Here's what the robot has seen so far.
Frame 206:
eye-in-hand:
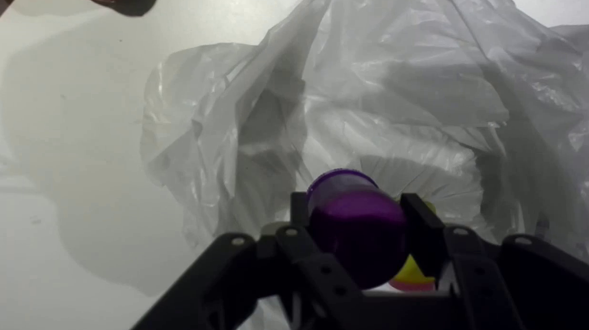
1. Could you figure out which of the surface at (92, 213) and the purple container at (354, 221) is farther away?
Of the two, the surface at (92, 213) and the purple container at (354, 221), the farther is the surface at (92, 213).
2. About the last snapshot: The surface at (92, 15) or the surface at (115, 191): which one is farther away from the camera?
Comparing the surface at (92, 15) with the surface at (115, 191), the object at greater depth is the surface at (115, 191).
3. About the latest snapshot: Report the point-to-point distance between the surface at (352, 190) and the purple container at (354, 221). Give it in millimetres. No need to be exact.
The surface at (352, 190) and the purple container at (354, 221) are 15 millimeters apart.
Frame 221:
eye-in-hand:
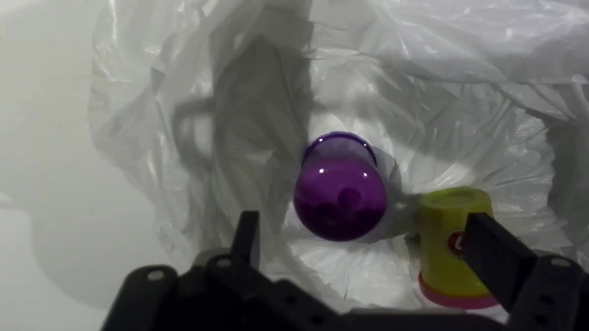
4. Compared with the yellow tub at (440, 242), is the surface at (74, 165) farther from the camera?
Yes
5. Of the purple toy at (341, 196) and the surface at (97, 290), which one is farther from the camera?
For the surface at (97, 290) versus the purple toy at (341, 196), the deeper object is the surface at (97, 290).
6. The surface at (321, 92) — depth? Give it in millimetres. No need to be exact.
The surface at (321, 92) appears at a camera distance of 221 millimeters.
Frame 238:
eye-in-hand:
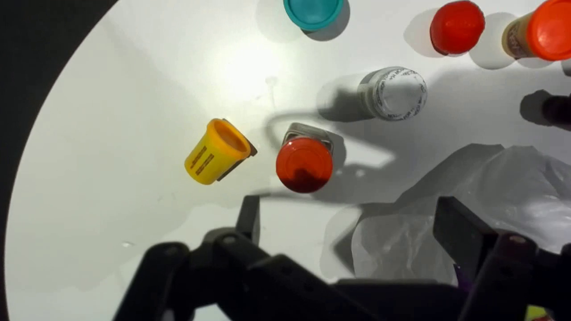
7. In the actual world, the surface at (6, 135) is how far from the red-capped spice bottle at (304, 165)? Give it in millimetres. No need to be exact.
Between the surface at (6, 135) and the red-capped spice bottle at (304, 165), the distance is 364 millimeters.
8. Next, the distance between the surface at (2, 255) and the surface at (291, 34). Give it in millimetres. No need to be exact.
The distance from the surface at (2, 255) to the surface at (291, 34) is 478 millimeters.
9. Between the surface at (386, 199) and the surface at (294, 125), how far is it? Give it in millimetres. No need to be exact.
The direct distance between the surface at (294, 125) and the surface at (386, 199) works out to 131 millimeters.
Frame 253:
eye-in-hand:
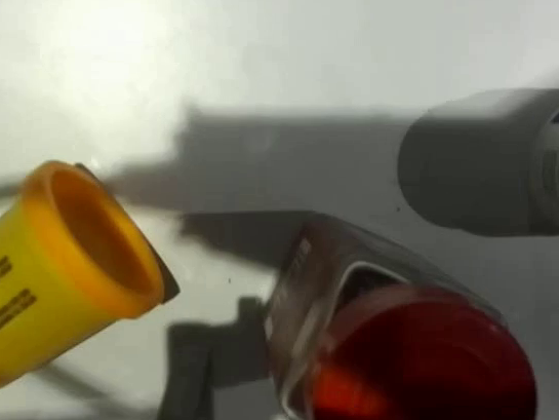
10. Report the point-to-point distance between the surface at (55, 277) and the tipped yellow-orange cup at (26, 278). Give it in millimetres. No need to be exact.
The segment joining the surface at (55, 277) and the tipped yellow-orange cup at (26, 278) has a length of 9 millimeters.
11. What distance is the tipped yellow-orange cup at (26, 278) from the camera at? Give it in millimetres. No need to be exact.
The camera's distance to the tipped yellow-orange cup at (26, 278) comes out to 193 millimeters.
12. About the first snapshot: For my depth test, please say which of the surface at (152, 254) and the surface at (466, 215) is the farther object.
Of the surface at (152, 254) and the surface at (466, 215), the one farther from the camera is the surface at (152, 254).
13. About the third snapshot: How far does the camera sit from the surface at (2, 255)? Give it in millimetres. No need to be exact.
Measured from the camera, the surface at (2, 255) is 442 millimeters away.
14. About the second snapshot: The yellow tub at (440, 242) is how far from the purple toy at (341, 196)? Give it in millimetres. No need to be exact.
The purple toy at (341, 196) and the yellow tub at (440, 242) sit about 72 millimeters from each other.
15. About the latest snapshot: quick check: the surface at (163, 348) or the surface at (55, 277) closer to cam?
Depth-wise, of the surface at (163, 348) and the surface at (55, 277), the nearer is the surface at (55, 277).
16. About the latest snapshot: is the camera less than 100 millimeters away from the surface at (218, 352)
No
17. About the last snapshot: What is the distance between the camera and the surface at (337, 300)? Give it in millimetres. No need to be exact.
The surface at (337, 300) lies at roughly 158 millimeters from the camera.
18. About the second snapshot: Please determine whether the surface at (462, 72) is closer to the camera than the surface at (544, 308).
No
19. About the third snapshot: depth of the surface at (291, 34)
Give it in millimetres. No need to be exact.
In camera coordinates, the surface at (291, 34) has a depth of 333 millimeters.
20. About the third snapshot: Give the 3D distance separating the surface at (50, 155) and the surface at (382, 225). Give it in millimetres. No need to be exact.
Between the surface at (50, 155) and the surface at (382, 225), the distance is 379 millimeters.
